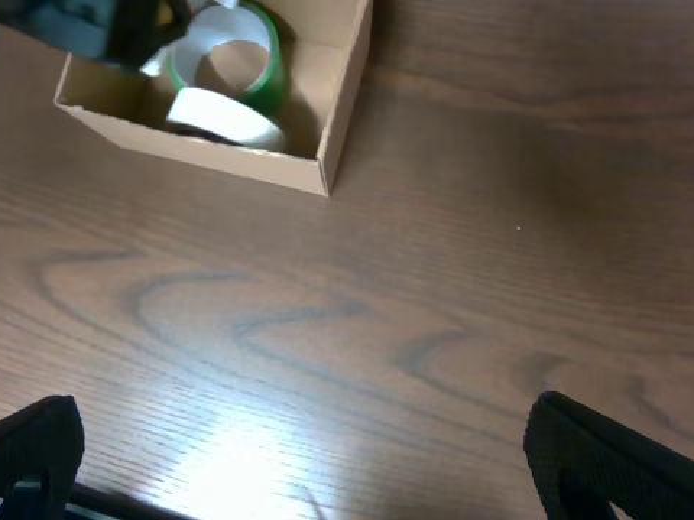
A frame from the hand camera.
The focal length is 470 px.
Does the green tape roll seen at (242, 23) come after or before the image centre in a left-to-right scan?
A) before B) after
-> A) before
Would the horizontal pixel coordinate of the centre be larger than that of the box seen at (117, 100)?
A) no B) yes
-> B) yes
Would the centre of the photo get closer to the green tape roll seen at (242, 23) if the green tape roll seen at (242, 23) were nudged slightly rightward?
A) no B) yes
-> B) yes
